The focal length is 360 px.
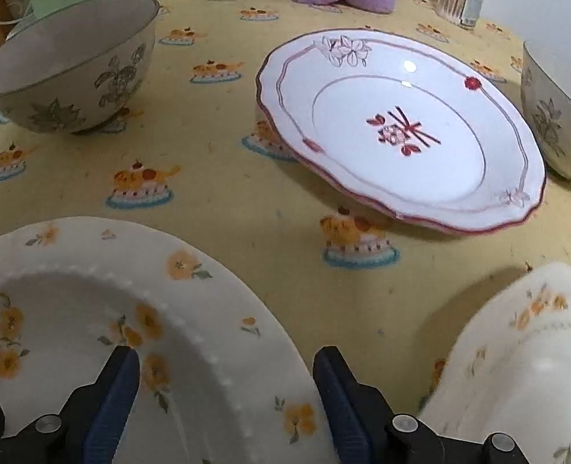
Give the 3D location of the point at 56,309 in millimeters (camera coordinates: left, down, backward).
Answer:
(90, 30, -117)

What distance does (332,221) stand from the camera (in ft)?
0.57

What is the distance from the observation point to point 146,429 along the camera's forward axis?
4.27 inches

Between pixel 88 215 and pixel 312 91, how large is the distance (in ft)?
0.49

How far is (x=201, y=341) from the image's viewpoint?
0.341 ft

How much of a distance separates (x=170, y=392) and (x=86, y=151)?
161 mm

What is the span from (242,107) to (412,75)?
127 mm

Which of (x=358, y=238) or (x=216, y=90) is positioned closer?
(x=358, y=238)

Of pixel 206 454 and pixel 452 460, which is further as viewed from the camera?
pixel 206 454

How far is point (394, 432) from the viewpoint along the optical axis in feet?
0.23

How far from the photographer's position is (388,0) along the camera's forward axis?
0.32 m

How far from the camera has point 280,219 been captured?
17.1 cm

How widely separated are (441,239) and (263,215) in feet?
0.30

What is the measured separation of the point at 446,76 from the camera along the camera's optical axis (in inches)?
8.72

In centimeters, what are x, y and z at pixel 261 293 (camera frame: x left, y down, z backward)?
(1.0, 2.6, -15.0)

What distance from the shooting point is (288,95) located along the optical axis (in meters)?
0.19

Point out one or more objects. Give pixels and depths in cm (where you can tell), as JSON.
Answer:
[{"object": "yellow tablecloth", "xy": [228, 192], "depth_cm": 17.8}, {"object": "red-trimmed plate", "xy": [400, 123], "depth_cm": 21.0}, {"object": "scalloped orange-flower plate", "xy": [567, 417]}]

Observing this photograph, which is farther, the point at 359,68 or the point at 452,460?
the point at 359,68
